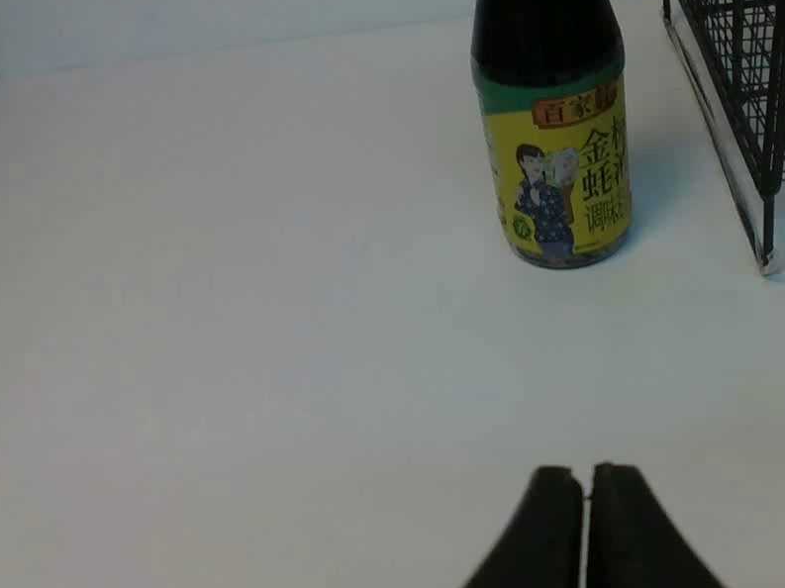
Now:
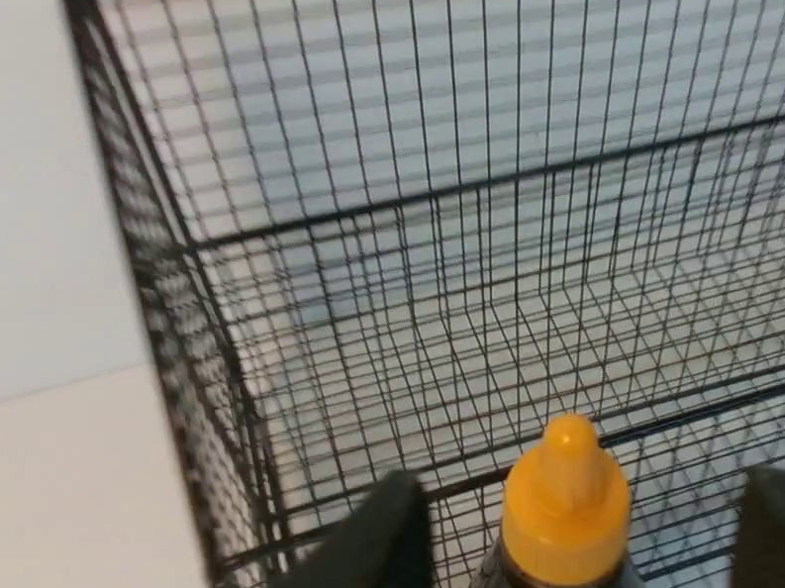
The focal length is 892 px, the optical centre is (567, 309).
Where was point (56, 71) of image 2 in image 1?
out of view
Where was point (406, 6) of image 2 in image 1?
out of view
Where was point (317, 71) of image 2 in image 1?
out of view
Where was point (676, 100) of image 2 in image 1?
out of view
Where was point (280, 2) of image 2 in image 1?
out of view
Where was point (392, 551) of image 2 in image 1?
on the gripper
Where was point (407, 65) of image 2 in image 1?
out of view
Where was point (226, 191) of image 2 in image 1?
out of view
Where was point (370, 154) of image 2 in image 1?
out of view
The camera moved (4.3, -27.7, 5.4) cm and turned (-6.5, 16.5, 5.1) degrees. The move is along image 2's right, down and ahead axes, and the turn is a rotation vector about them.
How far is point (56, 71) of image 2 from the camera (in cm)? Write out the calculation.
In image 1: out of view, so can't triangulate
Depth ≈ 32.3 cm
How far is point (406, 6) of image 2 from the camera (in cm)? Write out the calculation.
In image 1: out of view, so can't triangulate
Depth ≈ 35.2 cm
